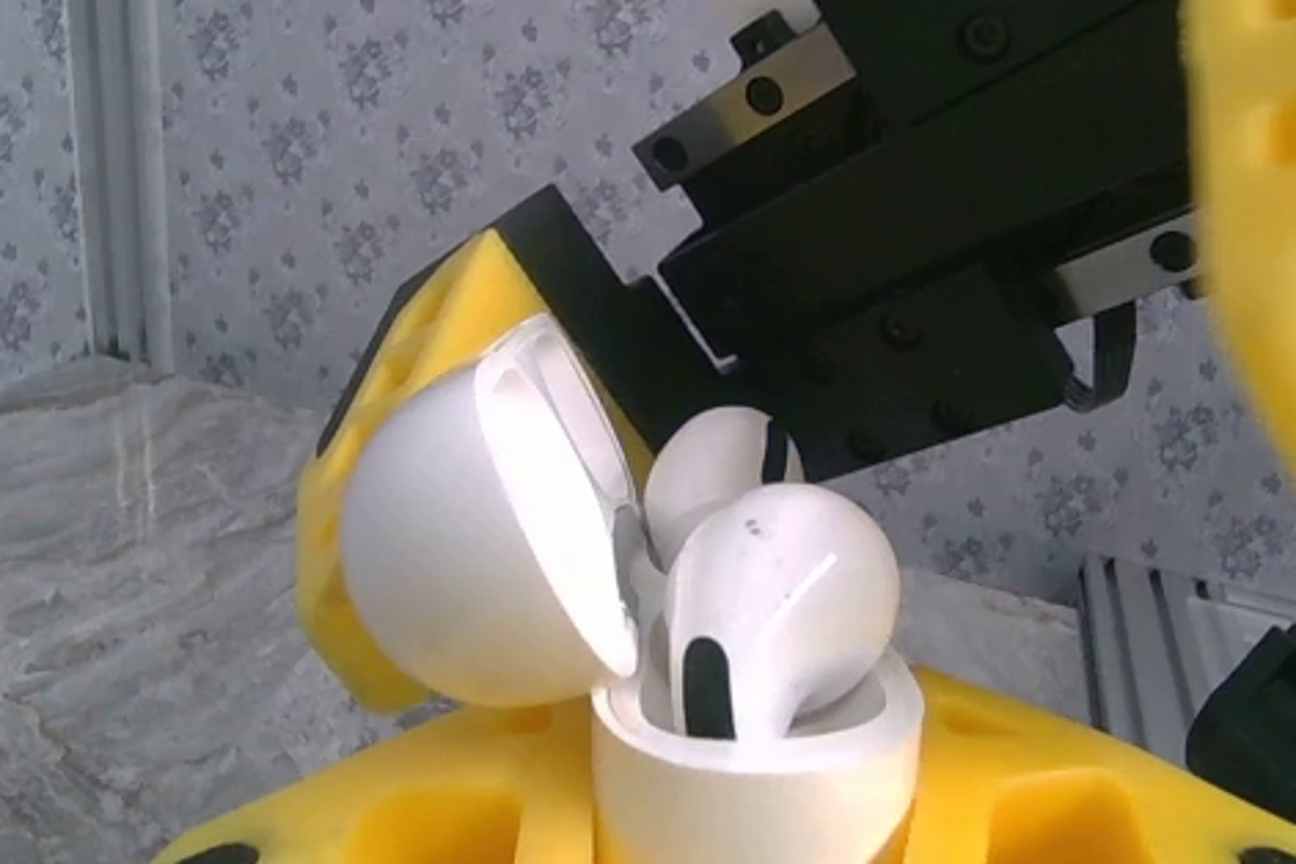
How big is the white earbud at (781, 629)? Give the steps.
Actual size ~ 1.6 cm
Endpoints: (781, 485), (781, 736)
Apparent size = 736 - 485 = 251 px
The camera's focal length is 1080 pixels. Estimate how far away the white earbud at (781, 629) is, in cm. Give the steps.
Depth = focal length * actual size / apparent size = 1080 * 1.6 / 251 = 6.9 cm
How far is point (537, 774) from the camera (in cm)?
7.0
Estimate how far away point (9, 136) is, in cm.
70.9
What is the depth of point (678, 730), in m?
0.064
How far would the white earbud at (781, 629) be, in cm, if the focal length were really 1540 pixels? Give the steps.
Depth = focal length * actual size / apparent size = 1540 * 1.6 / 251 = 9.8 cm
